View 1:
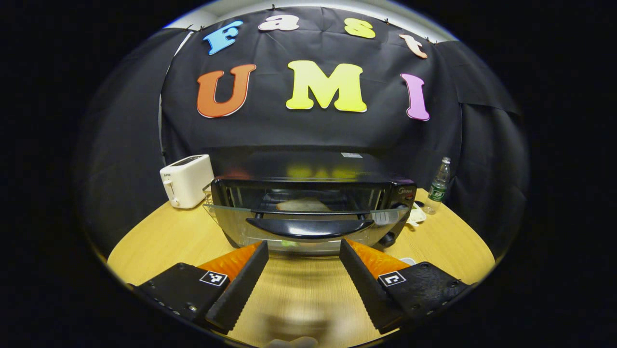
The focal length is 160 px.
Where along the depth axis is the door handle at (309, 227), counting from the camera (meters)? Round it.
0.14 m
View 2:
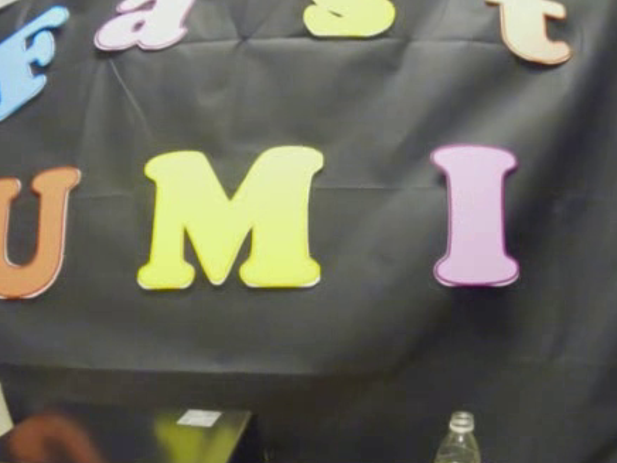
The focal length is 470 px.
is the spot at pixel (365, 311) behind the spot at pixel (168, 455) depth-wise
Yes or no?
yes
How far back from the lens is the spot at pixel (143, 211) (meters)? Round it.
0.84 m
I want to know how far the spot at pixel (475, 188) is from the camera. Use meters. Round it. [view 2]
0.80 m
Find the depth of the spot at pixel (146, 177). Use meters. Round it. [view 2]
0.85 m
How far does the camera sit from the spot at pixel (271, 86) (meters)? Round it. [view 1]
0.49 m
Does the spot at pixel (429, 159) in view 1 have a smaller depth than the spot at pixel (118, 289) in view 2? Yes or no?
yes
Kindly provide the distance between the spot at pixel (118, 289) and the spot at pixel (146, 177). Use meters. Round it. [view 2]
0.25 m
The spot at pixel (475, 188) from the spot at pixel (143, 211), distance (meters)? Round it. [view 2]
0.62 m
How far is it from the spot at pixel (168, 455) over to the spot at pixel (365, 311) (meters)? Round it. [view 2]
0.45 m
